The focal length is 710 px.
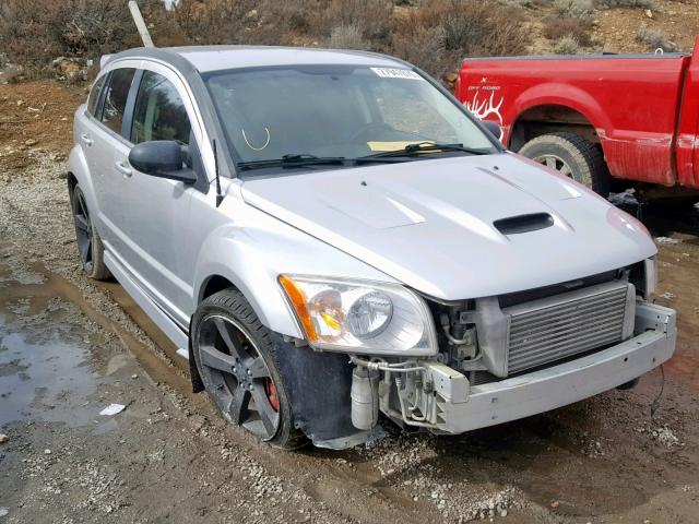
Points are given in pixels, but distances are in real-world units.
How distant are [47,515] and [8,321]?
247 centimetres

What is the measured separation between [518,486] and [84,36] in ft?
49.4

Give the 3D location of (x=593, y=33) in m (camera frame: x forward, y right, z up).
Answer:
(21.03, 7.26, 6.81)

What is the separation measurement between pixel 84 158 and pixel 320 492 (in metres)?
3.39

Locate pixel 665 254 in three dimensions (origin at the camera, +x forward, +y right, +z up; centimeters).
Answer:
(620, 277, 6)

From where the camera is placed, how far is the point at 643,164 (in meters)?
5.79

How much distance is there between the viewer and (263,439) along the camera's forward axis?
318cm

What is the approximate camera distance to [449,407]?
2561mm

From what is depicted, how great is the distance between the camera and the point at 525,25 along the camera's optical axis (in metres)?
20.5

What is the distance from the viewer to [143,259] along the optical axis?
4258 millimetres

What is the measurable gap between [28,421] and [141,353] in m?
0.89

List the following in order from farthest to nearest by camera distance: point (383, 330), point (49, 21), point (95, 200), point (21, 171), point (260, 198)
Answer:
1. point (49, 21)
2. point (21, 171)
3. point (95, 200)
4. point (260, 198)
5. point (383, 330)

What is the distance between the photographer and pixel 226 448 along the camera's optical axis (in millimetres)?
3322

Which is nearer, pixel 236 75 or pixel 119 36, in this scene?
pixel 236 75

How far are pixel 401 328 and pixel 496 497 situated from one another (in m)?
0.90

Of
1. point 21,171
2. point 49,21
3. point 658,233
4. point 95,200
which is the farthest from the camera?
point 49,21

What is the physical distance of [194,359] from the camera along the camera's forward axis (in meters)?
3.54

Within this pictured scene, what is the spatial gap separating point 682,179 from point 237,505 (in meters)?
4.37

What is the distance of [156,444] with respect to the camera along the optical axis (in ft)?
11.1

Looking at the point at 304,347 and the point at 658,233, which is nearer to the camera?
the point at 304,347

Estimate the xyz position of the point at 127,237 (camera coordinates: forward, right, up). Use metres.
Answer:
(4.50, -1.41, 0.16)

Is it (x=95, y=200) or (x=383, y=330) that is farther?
(x=95, y=200)

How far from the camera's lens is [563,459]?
3223 millimetres
